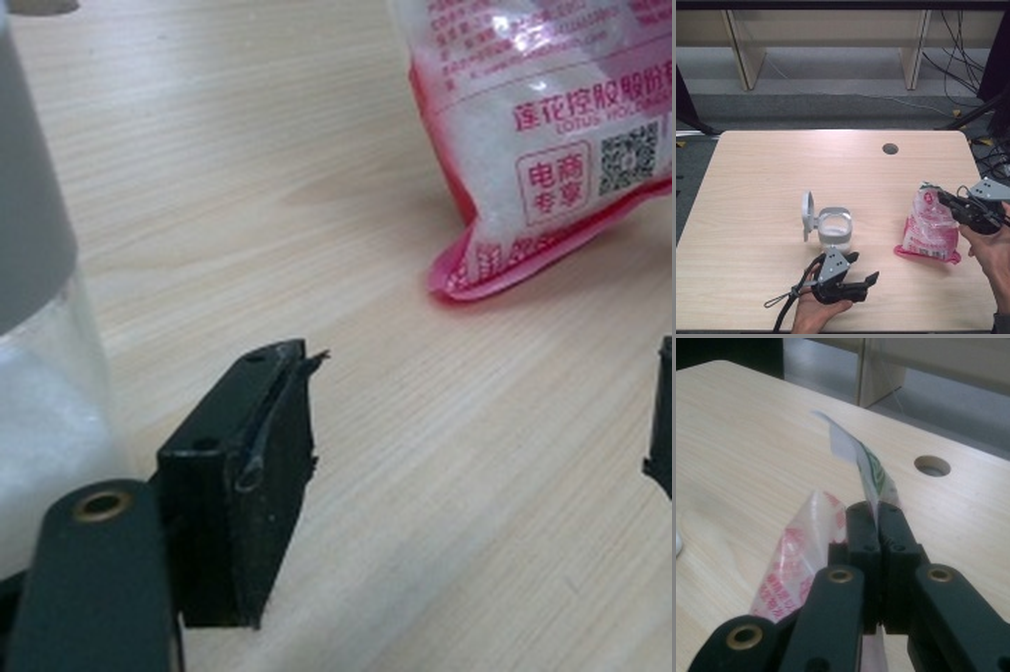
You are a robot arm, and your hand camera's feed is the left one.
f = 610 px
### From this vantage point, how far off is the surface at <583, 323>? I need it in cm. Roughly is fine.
20 centimetres

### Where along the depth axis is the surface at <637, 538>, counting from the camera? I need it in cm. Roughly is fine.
14 centimetres

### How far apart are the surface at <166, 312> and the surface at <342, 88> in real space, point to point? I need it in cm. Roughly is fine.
20 centimetres

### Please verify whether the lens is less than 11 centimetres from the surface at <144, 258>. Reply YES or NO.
NO

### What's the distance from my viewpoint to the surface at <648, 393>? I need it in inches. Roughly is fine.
7 inches

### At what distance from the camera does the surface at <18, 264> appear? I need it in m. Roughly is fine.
0.09 metres

